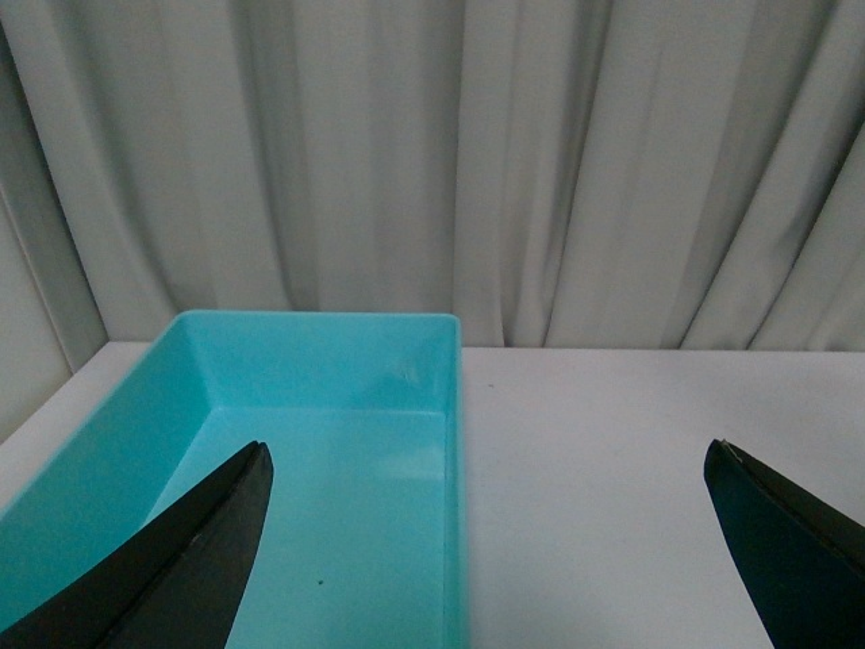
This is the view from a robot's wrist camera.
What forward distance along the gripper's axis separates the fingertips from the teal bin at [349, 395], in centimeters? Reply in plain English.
Close to 32.6 cm.
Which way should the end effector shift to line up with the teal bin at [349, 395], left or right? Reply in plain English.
Left!
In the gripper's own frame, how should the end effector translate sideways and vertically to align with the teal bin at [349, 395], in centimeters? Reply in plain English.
It's 8.5 cm to the left and 23.1 cm down.
